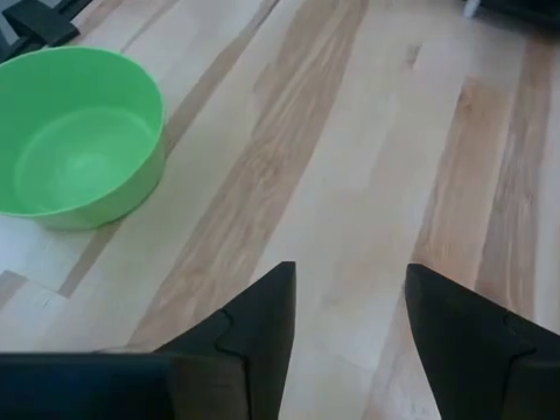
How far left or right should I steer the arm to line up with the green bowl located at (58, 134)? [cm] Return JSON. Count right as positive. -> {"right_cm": -19.0}
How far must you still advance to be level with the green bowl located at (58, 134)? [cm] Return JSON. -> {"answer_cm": 16.3}
